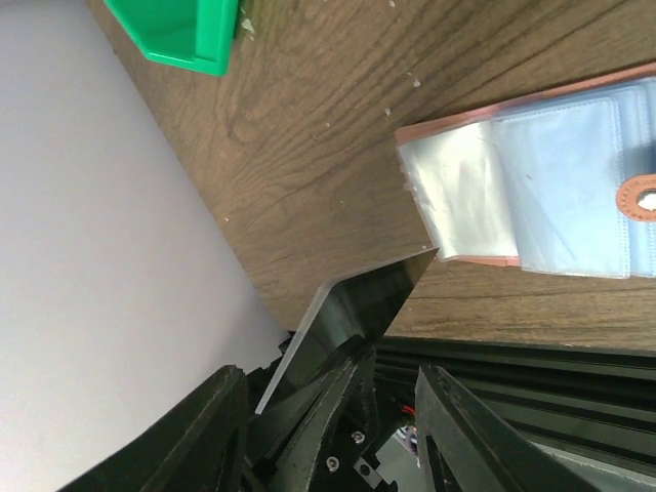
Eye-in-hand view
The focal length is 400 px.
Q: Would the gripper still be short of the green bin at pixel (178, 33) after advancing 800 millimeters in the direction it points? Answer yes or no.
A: No.
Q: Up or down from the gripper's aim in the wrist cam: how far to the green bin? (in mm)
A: 94 millimeters up relative to the gripper axis.
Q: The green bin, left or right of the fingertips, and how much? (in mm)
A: Around 139 millimeters left.
